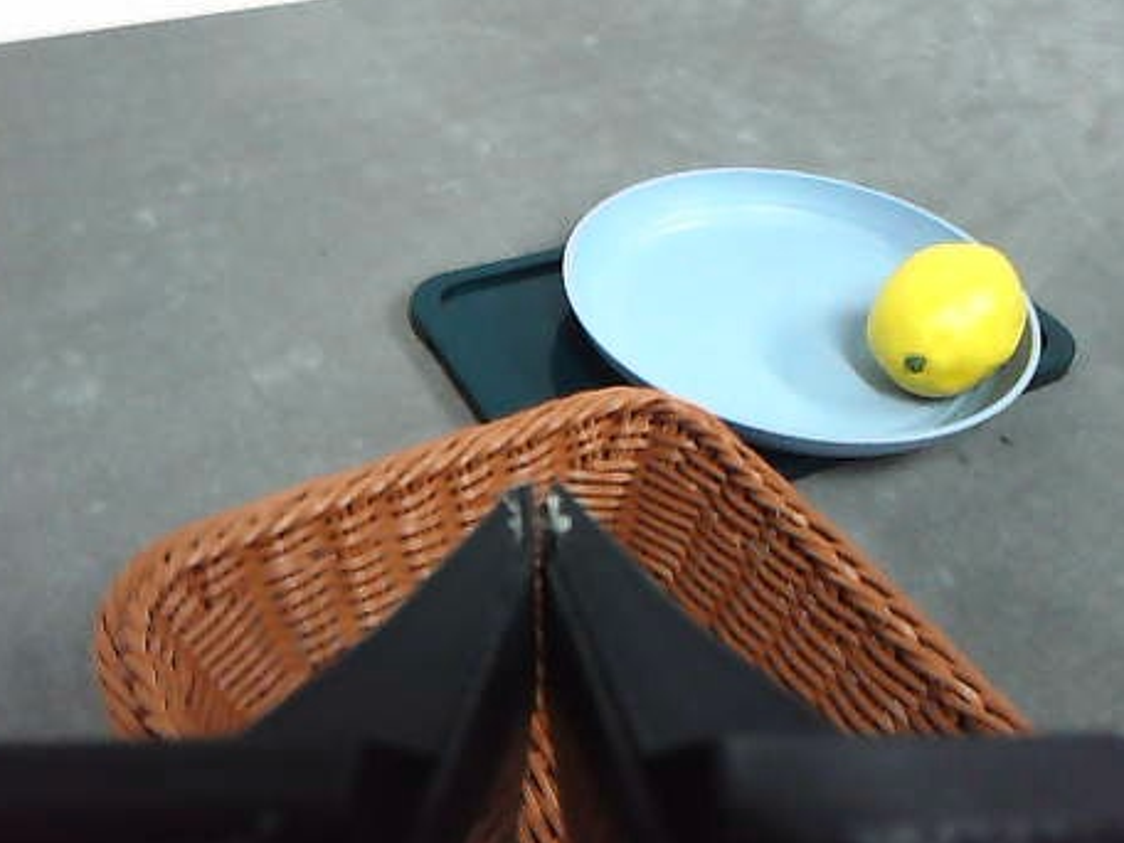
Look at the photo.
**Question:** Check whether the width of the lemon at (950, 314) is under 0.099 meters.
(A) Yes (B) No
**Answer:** A

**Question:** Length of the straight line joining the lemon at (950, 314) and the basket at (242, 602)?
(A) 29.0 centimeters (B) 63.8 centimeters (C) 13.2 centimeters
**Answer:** A

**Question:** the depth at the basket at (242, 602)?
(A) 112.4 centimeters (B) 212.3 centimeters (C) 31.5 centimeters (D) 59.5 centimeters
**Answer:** C

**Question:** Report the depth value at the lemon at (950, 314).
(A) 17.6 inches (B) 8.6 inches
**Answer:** A

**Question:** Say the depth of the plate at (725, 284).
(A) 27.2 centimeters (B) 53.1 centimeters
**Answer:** B

